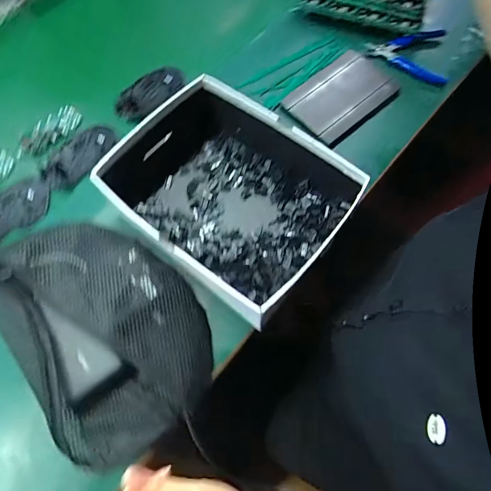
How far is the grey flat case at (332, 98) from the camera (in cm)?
55.8
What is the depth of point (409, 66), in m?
0.59
